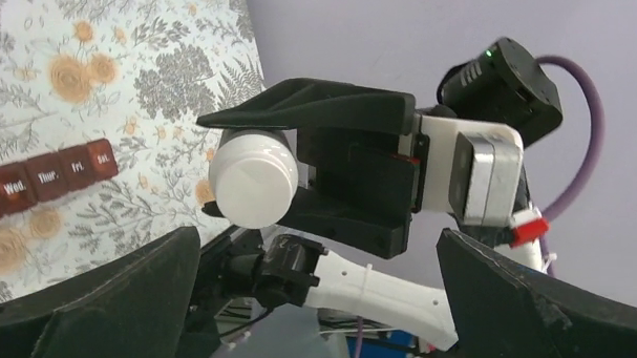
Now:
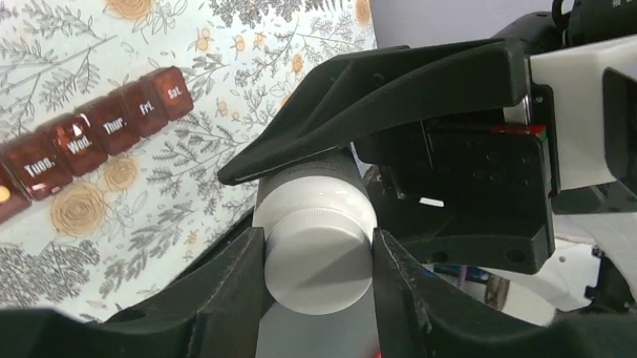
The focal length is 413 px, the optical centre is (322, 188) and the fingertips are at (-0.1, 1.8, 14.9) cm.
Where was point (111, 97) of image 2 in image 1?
[48, 154]
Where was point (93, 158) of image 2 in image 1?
[24, 203]
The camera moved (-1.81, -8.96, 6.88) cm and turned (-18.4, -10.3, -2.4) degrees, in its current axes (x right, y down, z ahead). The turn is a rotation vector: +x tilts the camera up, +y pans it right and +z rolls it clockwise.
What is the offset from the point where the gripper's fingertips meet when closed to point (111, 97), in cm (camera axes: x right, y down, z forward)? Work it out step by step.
Match in image 1: (48, 154)
Lens distortion: small
Corrected for the turn = (48, 154) rotated by (18.4, 10.3, 2.4) degrees = (132, 12)
Disparity in y = 12 - 97 = -85 px
Pixels from centre = 12 - 188 = -176 px
Depth = (focal length × move down - pixels from centre × move ahead) / disparity = (413 × (-8.96) - (-176) × 6.88) / (-85) = (-3700.48 - (-1210.88)) / (-85) = -2489.6 / (-85) = 29.3 cm
Right of the camera ≈ -15.1 cm
Down from the camera ≈ -6.6 cm
From the fingertips = (right, down, depth) - fingertips = (-15.1, -6.6, 29.3) - (-0.1, 1.8, 14.9) = (-15.0, -8.4, 14.4) cm
Is that point where the fingertips would close? no
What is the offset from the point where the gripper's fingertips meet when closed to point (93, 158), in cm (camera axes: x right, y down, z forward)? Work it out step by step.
Match in image 1: (24, 203)
Lens distortion: small
Corrected for the turn = (24, 203) rotated by (18.4, 10.3, 2.4) degrees = (118, 62)
Disparity in y = 62 - 158 = -96 px
Pixels from centre = 62 - 188 = -126 px
Depth = (focal length × move down - pixels from centre × move ahead) / disparity = (413 × (-8.96) - (-126) × 6.88) / (-96) = (-3700.48 - (-866.88)) / (-96) = -2833.6 / (-96) = 29.5 cm
Right of the camera ≈ -16.5 cm
Down from the camera ≈ -2.2 cm
From the fingertips = (right, down, depth) - fingertips = (-16.5, -2.2, 29.5) - (-0.1, 1.8, 14.9) = (-16.4, -4.0, 14.6) cm
Is that point where the fingertips would close? no
